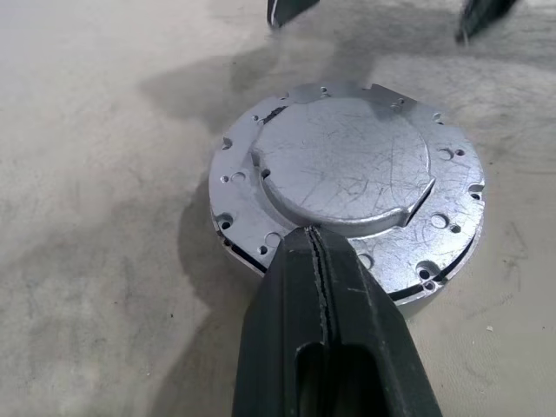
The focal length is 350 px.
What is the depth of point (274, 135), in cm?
12.3
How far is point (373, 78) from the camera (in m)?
0.21
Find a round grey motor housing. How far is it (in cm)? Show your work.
Position in the image: (356, 161)
Edge pixels: (215, 156), (482, 215)
Size in the image = √((482 - 215)² + (215 - 156)²) = 273 px
Physical size ≈ 9.1 cm
Depth = focal length × physical size / size in the image = 350 × 9.1 / 273 = 11.7 cm
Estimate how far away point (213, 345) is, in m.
0.12
